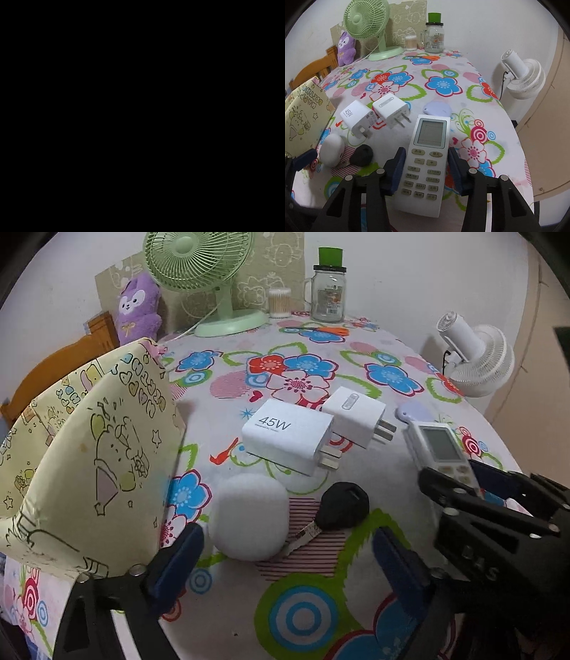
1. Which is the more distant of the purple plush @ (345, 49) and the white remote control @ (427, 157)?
the purple plush
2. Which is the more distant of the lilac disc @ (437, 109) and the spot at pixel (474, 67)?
the spot at pixel (474, 67)
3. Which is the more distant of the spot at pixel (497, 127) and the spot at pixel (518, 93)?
the spot at pixel (518, 93)
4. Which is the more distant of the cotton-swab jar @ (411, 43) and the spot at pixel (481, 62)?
the spot at pixel (481, 62)
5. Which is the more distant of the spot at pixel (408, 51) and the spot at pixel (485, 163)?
the spot at pixel (408, 51)
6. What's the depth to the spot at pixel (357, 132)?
137 millimeters
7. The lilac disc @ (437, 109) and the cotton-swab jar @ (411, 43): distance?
421 millimeters
